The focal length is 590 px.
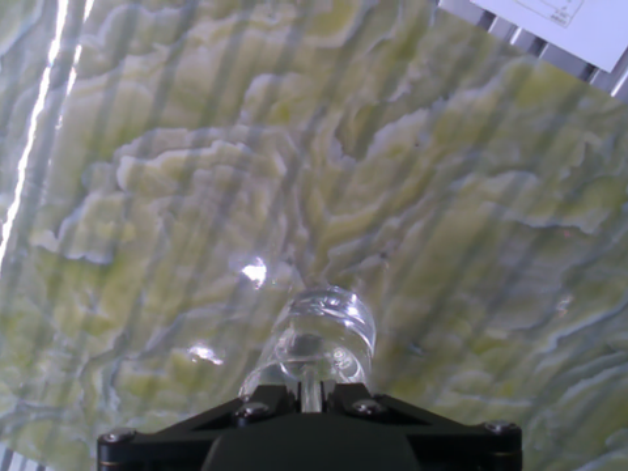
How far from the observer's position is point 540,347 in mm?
492

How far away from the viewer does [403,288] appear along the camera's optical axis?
494 mm

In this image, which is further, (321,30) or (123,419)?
(123,419)

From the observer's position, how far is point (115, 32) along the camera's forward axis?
0.453m

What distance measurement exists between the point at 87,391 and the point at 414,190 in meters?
0.391

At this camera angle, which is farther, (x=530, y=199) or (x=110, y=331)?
(x=110, y=331)

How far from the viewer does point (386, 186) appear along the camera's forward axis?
1.514 ft

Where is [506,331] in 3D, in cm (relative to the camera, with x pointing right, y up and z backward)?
(16.1, -8.0, -49.2)

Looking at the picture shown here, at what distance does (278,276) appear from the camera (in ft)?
1.679

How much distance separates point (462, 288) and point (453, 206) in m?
0.072

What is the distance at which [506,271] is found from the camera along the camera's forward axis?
471mm

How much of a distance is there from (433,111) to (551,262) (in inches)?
5.96

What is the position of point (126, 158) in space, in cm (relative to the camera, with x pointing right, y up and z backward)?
(-15.6, 6.4, -49.3)

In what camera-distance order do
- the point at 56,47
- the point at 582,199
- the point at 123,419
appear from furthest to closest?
the point at 123,419 → the point at 56,47 → the point at 582,199

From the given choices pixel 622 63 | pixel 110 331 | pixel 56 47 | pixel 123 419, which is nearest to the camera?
pixel 622 63

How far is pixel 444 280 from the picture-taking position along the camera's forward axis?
0.484m

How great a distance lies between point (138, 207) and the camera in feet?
1.672

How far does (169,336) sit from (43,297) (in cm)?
12.6

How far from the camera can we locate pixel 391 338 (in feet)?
1.689

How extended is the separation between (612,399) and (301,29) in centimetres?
39.5

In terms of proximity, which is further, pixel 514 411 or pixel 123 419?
pixel 123 419

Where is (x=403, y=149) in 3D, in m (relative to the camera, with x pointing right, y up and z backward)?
(0.068, 0.065, -0.448)

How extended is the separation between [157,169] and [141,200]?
1.33 inches
